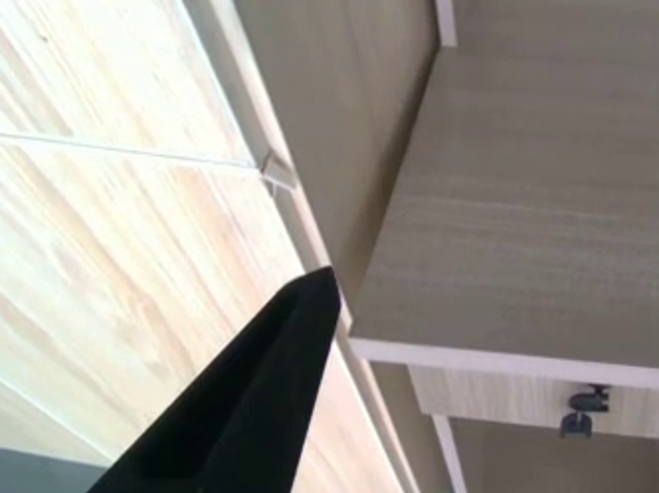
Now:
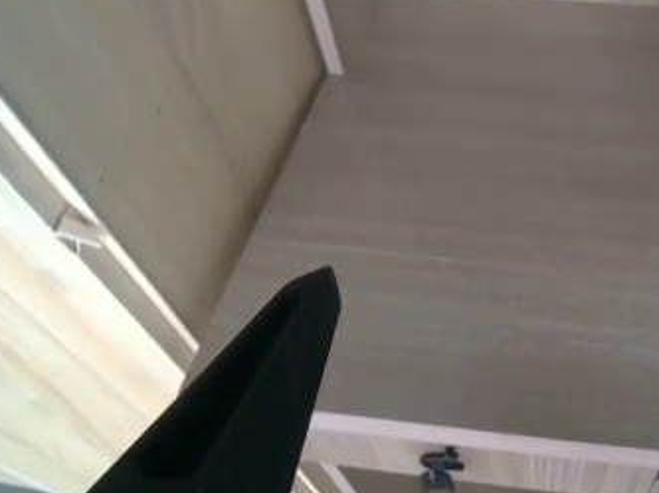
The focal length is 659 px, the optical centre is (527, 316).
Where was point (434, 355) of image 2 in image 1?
[584, 300]
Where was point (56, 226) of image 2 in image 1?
[263, 168]
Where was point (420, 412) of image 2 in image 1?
[580, 351]
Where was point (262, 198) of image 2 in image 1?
[391, 162]
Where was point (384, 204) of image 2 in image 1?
[515, 165]
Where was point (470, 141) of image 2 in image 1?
[586, 108]
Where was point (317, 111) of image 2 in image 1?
[436, 81]
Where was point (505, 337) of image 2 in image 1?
[648, 285]
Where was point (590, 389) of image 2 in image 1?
out of view
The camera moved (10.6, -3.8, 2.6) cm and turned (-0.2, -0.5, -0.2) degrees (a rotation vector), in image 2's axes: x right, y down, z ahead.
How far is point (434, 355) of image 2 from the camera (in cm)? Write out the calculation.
In image 1: (584, 300)
Lens distortion: small
Corrected for the turn = (584, 300) rotated by (0.2, 0.5, 0.2) degrees = (590, 298)
Parallax in x = 590 − 434 = 156 px
Pixels from centre = 590 − 527 = 63 px
Depth = (focal length × move right − pixels from centre × move ahead) / parallax = (659 × 10.6 − 63 × 2.6) / 156 = (6985.4 − 163.8) / 156 = 6821.6 / 156 = 43.7 cm
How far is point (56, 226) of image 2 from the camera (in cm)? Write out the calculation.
In image 1: (263, 168)
Lens distortion: too large to triangulate
Depth ≈ 35.2 cm
